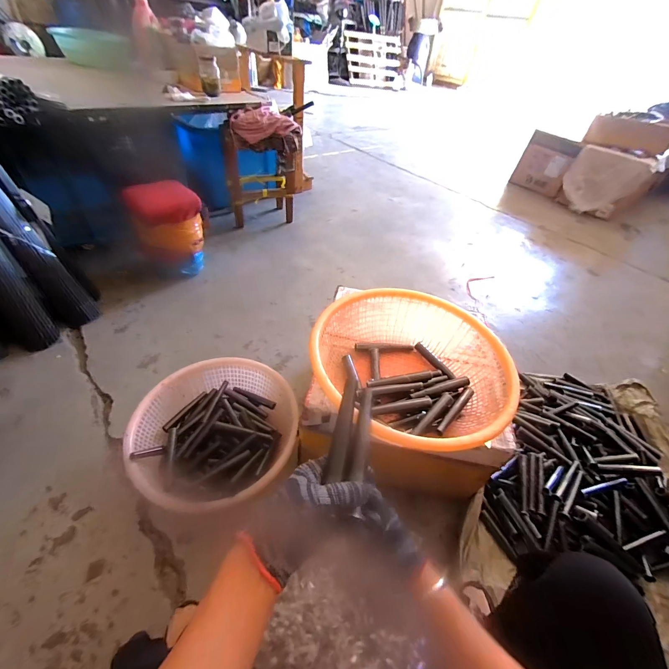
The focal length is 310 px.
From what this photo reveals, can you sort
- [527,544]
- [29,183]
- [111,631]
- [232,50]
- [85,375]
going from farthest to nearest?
[232,50] → [29,183] → [85,375] → [527,544] → [111,631]

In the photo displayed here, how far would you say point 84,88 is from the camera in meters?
1.651

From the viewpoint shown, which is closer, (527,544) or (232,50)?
(527,544)

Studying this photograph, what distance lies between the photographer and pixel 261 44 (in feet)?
5.634

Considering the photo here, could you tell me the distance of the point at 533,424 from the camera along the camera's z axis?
0.944 meters

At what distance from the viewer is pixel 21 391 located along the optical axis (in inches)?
34.86

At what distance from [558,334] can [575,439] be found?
1.904 ft

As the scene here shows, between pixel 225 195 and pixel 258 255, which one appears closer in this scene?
pixel 258 255

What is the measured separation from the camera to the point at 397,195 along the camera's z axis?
2.241 meters

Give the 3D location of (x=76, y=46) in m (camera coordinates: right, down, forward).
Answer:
(-1.330, -1.485, 1.594)

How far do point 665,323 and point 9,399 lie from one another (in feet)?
8.115

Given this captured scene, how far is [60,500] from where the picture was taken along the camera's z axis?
0.728 metres

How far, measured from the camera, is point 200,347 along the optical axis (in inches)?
44.09

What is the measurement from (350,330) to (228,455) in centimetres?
43.5

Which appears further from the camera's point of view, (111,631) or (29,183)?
(29,183)

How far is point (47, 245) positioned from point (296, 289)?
2.786 feet

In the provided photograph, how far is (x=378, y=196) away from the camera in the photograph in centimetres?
218.2

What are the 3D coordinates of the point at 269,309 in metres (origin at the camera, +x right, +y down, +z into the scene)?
(-0.261, -0.101, 1.251)

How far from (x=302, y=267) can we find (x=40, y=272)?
3.075 feet

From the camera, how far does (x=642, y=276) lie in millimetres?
1671

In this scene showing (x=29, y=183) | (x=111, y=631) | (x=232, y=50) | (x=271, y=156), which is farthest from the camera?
(x=271, y=156)

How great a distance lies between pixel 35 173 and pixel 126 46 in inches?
46.67

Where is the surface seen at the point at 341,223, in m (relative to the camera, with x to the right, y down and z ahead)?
(0.044, -0.674, 1.871)
